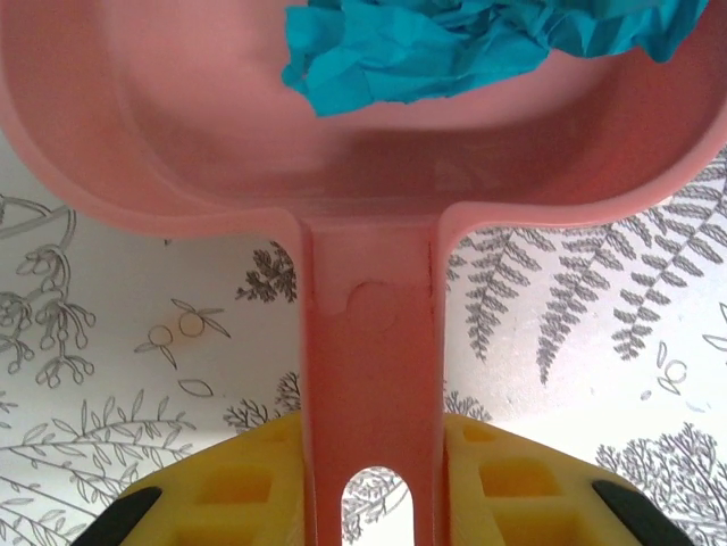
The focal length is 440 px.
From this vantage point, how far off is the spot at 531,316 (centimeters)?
It's 11.5 cm away.
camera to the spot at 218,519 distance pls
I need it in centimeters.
About 6.0 cm from the camera.
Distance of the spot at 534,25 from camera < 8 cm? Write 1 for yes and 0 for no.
0
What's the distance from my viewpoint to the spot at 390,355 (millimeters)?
Around 79 mm.
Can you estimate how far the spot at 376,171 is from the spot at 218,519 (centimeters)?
~8.5 cm
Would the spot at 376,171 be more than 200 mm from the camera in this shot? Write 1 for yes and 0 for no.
0
